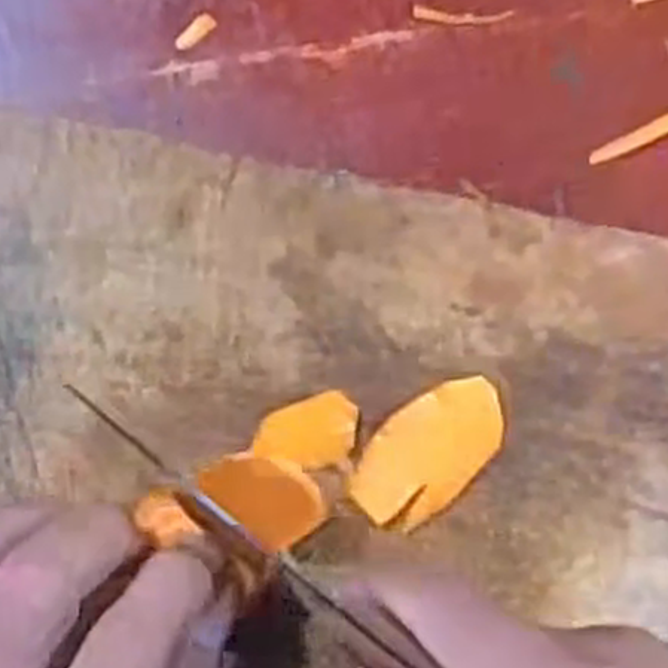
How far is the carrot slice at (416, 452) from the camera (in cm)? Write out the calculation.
Endpoints: (364, 515), (495, 385)
Real size: about 6.2 cm
Size in the image = sqrt((495 - 364)^2 + (515 - 385)^2) = 185 px
Focal length: about 1190 px
Depth = focal length * real size / size in the image = 1190 * 6.2 / 185 = 39.9 cm
